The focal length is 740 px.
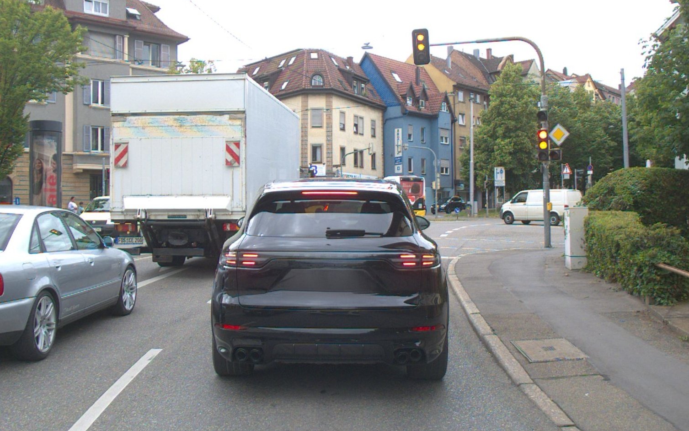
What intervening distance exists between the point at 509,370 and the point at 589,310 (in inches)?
103

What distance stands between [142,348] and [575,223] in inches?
333

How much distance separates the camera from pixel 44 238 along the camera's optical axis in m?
7.13

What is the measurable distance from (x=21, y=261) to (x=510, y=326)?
5.05m

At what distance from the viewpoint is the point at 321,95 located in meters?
69.1

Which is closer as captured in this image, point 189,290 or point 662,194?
point 189,290

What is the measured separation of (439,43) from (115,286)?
52.5 ft

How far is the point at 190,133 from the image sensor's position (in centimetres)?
1314

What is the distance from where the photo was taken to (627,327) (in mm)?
7831

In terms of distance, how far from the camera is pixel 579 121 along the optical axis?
68.9 metres

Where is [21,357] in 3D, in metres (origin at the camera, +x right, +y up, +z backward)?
(-2.90, -1.21, -6.58)

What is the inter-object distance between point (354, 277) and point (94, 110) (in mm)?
50862

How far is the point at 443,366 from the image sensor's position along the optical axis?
19.7 feet

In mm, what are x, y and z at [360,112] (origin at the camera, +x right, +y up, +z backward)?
(1594, 9946, -74418)

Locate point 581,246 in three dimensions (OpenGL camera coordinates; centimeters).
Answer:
(414, -52, -1308)

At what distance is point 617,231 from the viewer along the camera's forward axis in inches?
400

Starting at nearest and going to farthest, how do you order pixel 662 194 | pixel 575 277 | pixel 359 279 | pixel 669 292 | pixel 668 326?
pixel 359 279
pixel 668 326
pixel 669 292
pixel 575 277
pixel 662 194

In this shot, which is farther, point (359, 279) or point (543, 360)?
point (543, 360)

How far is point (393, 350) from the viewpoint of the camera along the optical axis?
5.44 metres

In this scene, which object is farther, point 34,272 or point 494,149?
point 494,149

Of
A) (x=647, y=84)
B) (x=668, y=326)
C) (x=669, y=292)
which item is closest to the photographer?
(x=668, y=326)

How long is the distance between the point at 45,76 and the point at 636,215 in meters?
22.5

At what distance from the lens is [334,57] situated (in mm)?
75498
